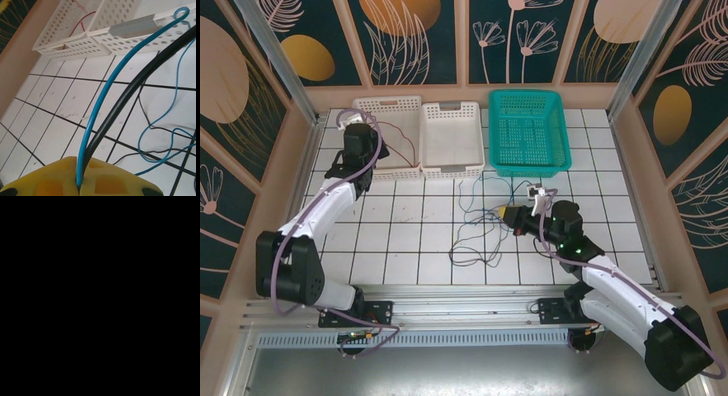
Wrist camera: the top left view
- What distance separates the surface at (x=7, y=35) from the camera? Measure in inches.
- 28.3 in
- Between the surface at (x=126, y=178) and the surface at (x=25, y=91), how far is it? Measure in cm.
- 63.9 cm
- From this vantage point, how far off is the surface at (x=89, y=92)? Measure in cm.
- 41.3 cm
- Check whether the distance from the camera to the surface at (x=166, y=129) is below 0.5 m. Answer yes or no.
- Yes
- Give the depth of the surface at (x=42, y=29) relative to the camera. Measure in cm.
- 80.3 cm
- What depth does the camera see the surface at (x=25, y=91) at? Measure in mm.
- 654 mm
